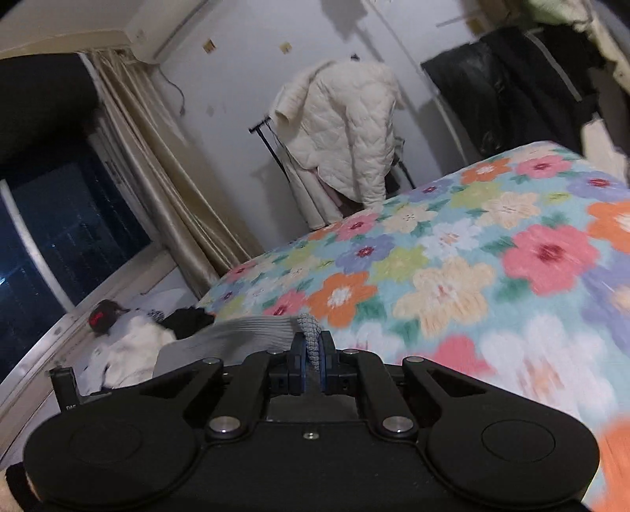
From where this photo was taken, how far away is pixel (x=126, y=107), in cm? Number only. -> 123
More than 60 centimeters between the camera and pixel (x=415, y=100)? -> Yes.
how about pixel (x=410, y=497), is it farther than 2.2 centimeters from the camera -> Yes.
